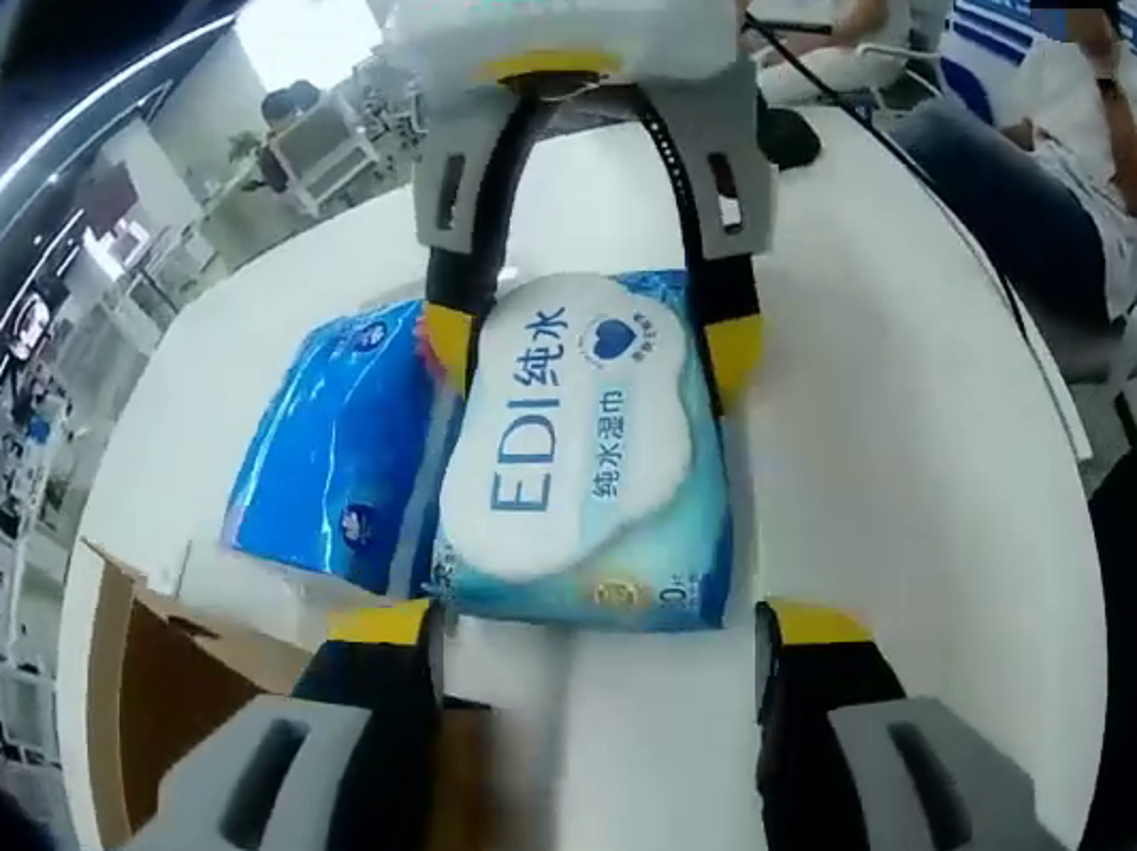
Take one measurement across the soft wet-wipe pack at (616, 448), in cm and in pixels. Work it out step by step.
True span ≈ 8.1 cm
Endpoints: (459, 435), (723, 457)
Apparent span = √((723 - 459)² + (457 - 435)²) = 265 px
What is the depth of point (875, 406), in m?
0.169
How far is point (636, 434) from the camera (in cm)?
12.6
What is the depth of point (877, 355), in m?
0.182
